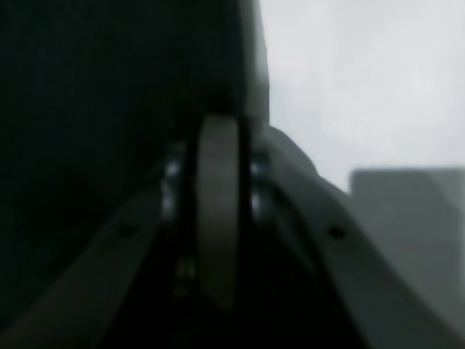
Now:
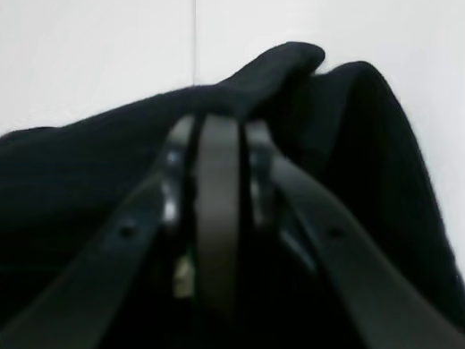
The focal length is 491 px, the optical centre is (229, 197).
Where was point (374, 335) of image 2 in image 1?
on the gripper
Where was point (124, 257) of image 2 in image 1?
on the gripper
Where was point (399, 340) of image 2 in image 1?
on the gripper
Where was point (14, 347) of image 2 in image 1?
on the gripper
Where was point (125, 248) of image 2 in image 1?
on the gripper
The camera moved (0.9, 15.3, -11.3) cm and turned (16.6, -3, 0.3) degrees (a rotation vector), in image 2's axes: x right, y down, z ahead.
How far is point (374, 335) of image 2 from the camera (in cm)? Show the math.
In image 1: it moves with the camera, so can't triangulate
Estimated depth ≈ 6.4 cm
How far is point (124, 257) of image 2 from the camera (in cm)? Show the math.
In image 1: it moves with the camera, so can't triangulate
Estimated depth ≈ 8.0 cm
